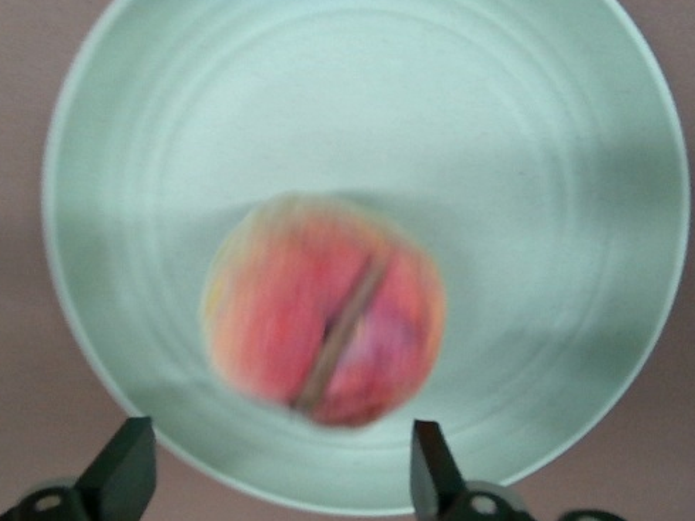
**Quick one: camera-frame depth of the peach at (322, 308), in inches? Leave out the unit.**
6.8

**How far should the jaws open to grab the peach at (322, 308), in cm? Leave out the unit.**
7.7

